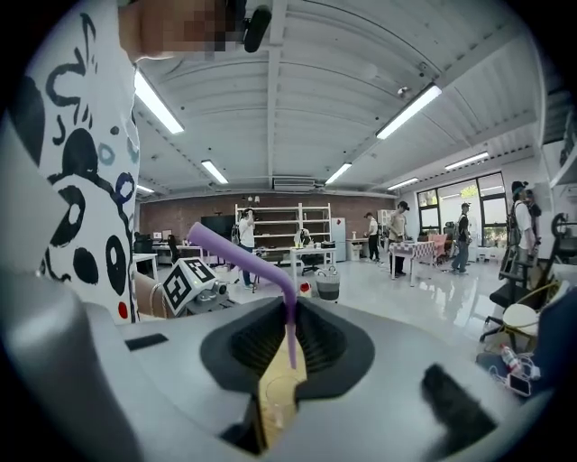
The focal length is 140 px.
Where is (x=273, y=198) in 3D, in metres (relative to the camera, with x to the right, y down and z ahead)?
(-0.602, -1.110, 4.659)

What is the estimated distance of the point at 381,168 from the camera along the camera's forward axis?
11.248ft

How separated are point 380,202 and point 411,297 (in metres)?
4.222

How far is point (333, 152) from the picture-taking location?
2.960 metres

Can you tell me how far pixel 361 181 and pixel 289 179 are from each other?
8.632 feet

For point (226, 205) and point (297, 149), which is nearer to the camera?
point (297, 149)

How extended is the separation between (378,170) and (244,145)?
3815mm

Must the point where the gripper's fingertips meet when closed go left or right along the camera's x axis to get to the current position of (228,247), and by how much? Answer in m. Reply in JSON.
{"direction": "left", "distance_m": 0.029}

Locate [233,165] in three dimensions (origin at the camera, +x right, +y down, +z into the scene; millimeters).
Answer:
(-1579, -1781, 3356)

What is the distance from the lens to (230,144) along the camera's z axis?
96.02 inches

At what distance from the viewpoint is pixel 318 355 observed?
7.2 centimetres

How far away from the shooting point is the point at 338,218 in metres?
4.643

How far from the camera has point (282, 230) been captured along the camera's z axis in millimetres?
4621

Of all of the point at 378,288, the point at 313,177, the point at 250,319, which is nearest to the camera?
the point at 250,319

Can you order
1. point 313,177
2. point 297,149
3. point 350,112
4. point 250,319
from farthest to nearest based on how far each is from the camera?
point 313,177 → point 297,149 → point 350,112 → point 250,319

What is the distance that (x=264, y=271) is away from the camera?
0.291 ft

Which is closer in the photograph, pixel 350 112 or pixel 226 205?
pixel 350 112

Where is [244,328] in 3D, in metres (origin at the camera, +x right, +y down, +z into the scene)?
(-0.026, 0.054, 0.065)

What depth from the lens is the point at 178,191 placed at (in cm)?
430.8

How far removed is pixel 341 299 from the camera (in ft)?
6.826

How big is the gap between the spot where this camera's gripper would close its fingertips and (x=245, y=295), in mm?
2614

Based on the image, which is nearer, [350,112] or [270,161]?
[350,112]

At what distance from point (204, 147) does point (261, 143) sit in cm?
123.7

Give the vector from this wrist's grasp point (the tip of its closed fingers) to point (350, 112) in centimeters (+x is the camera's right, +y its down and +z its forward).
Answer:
(95.5, -194.7, 156.4)

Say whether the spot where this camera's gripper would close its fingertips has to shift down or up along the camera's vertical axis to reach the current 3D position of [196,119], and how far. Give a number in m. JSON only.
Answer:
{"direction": "up", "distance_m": 1.850}

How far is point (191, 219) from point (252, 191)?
2541 millimetres

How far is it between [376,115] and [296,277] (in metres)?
3.189
